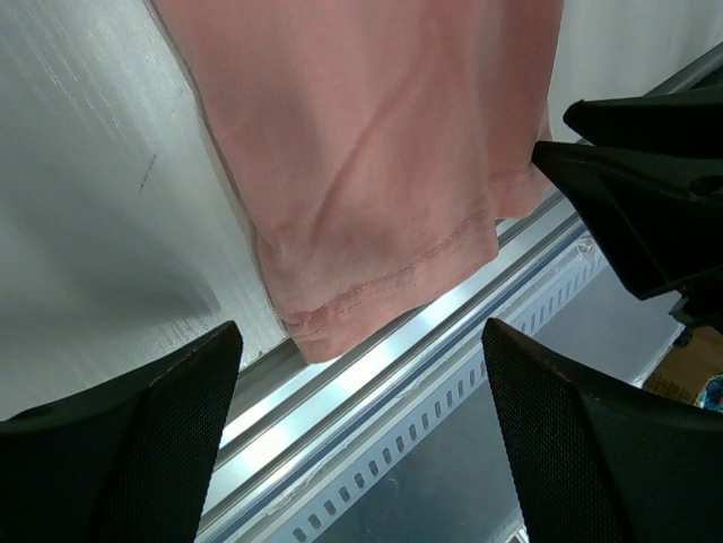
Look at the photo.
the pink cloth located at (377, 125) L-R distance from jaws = right: 0.007m
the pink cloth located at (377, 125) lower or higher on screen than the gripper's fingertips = higher
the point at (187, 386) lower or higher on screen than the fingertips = lower
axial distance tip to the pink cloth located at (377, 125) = 0.061m
